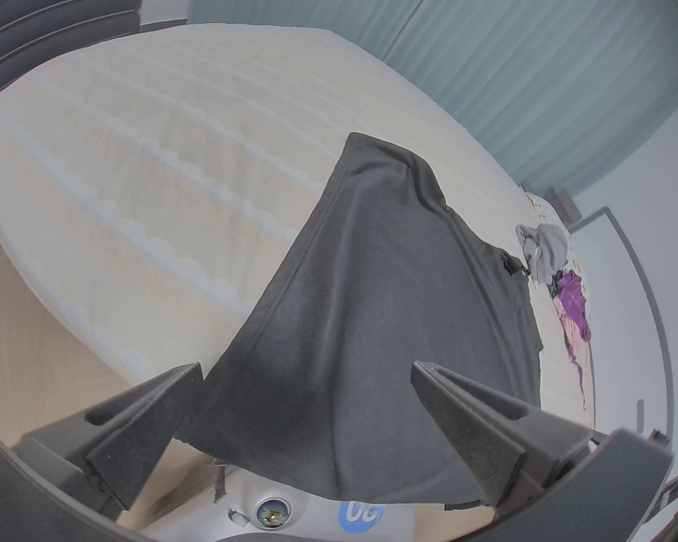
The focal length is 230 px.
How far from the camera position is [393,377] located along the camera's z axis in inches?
7.45

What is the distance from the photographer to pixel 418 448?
7.05 inches

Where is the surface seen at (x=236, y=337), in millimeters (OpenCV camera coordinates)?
(-69, 46, 143)

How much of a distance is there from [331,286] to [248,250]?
73mm

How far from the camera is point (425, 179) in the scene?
0.321m

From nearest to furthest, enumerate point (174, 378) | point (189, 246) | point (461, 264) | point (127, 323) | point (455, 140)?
point (174, 378) → point (127, 323) → point (189, 246) → point (461, 264) → point (455, 140)

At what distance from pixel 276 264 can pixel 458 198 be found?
16.45 inches

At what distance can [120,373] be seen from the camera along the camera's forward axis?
4.05 inches

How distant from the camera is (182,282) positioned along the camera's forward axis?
0.138m

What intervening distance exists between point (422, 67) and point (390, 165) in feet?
4.586

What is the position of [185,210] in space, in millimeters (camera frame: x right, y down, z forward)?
(-124, -48, 156)

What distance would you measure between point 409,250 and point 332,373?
0.167 metres

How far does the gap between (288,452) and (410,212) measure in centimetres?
29.6

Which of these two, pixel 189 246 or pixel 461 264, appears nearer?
pixel 189 246

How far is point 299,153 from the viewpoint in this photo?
0.248 meters

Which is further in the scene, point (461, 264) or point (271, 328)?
point (461, 264)

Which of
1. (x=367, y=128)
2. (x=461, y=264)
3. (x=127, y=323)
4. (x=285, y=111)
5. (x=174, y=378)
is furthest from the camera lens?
(x=367, y=128)

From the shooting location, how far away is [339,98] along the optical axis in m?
0.374

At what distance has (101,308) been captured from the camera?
103 millimetres

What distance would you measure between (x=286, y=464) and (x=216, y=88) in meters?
0.421

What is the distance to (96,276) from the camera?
0.345ft

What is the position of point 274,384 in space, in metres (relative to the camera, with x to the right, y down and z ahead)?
(-0.042, 0.078, 0.142)

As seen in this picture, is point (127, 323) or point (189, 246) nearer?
point (127, 323)
